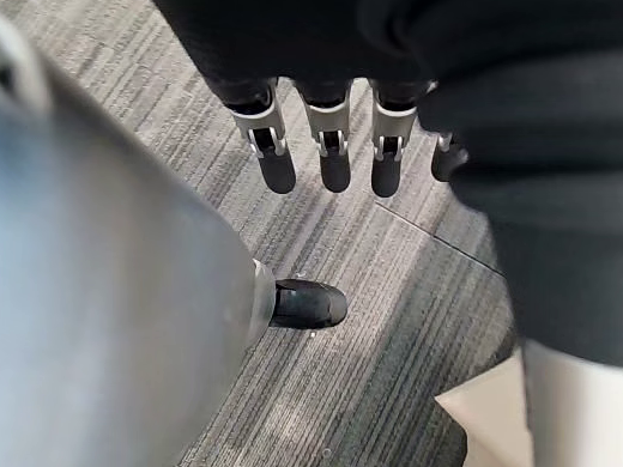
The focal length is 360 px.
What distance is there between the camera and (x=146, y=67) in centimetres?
57.4

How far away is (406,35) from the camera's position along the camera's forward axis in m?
0.060

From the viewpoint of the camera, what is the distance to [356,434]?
1.647 feet

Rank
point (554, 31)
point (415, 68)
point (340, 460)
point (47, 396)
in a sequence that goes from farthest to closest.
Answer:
point (340, 460)
point (47, 396)
point (415, 68)
point (554, 31)

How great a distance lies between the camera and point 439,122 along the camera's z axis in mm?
62

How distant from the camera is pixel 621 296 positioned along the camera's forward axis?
0.161 feet

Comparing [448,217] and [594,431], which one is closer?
[594,431]

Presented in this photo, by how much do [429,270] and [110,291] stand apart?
46.1 centimetres

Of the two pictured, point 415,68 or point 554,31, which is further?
point 415,68

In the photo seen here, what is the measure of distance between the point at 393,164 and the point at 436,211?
1.278 ft

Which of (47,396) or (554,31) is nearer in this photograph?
(554,31)

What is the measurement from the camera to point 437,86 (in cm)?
6.0

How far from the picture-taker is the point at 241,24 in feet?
0.246

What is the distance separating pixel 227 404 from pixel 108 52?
546mm

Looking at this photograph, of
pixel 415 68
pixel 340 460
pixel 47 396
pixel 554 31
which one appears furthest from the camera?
pixel 340 460

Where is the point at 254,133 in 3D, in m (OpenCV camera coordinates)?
(-0.023, -0.042, 0.154)

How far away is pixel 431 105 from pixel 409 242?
491mm

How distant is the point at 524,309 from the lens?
62 millimetres

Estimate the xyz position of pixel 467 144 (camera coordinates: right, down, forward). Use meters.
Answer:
(0.026, -0.015, 0.059)

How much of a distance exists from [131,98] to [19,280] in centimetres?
52.5

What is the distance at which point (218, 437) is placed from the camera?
1.659ft

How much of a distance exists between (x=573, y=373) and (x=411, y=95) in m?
0.104

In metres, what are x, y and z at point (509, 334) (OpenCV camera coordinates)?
(0.295, 0.151, 0.516)
